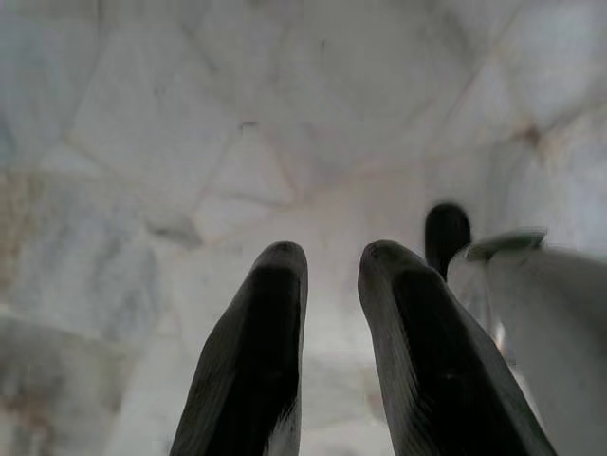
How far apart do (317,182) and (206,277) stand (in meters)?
0.279

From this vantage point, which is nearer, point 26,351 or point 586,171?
point 586,171

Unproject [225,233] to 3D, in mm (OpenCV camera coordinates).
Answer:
(-153, 13, 724)

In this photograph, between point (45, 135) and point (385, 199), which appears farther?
point (45, 135)

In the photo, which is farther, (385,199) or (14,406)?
(14,406)

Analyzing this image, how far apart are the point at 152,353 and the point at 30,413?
0.363m

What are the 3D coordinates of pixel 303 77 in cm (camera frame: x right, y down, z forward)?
(-0.7, -26.3, 68.0)

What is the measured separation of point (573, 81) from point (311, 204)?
460mm

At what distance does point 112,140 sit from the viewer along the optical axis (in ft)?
2.670

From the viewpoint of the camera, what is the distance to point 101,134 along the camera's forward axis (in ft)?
2.700

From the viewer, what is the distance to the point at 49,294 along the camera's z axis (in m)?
0.845

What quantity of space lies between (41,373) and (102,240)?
0.353 metres

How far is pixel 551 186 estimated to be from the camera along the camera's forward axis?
0.613 m

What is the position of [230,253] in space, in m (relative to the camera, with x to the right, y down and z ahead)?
(-0.142, 0.050, 0.723)

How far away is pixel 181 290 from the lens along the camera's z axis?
2.465 feet

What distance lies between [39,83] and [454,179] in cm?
90.9

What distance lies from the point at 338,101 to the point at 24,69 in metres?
0.734

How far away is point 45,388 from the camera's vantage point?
864mm

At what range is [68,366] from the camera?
84.8 cm

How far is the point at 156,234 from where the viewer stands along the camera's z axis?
76.2 centimetres

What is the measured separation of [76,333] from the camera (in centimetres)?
83.6
